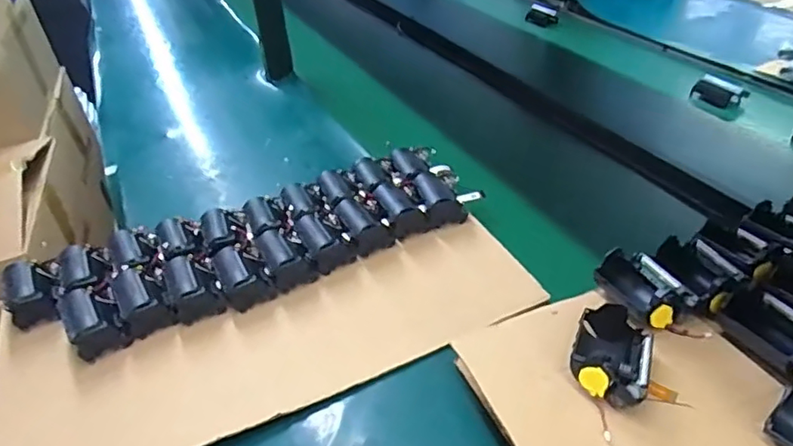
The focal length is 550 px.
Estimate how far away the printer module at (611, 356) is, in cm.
41.5
